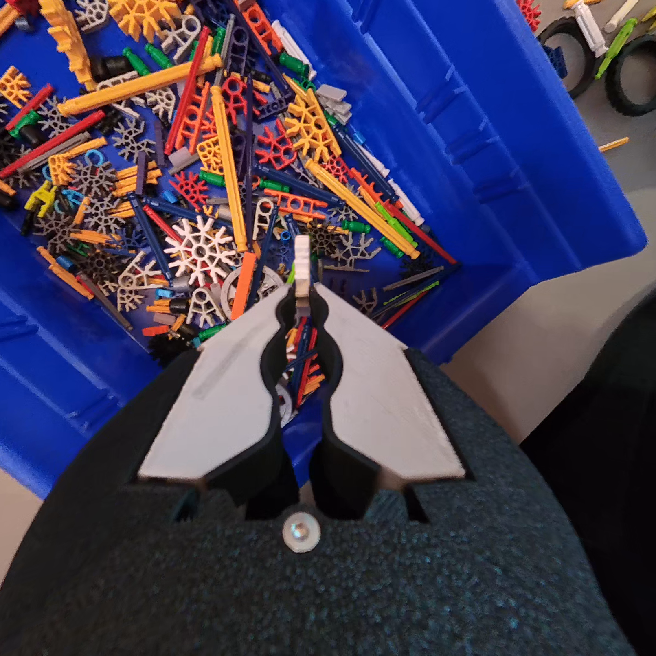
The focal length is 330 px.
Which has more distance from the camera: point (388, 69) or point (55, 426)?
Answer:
Seen from the camera, of point (55, 426) and point (388, 69) the further one is point (388, 69).
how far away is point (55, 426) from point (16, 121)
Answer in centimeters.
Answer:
Point (16, 121) and point (55, 426) sit about 16.2 cm from each other.
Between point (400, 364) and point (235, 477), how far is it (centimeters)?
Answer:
Going straight from point (235, 477) to point (400, 364) covers 5.0 cm.
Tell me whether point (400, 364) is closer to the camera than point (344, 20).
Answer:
Yes.
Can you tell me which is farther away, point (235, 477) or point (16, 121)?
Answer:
Measured from the camera, the farther of point (235, 477) and point (16, 121) is point (16, 121).
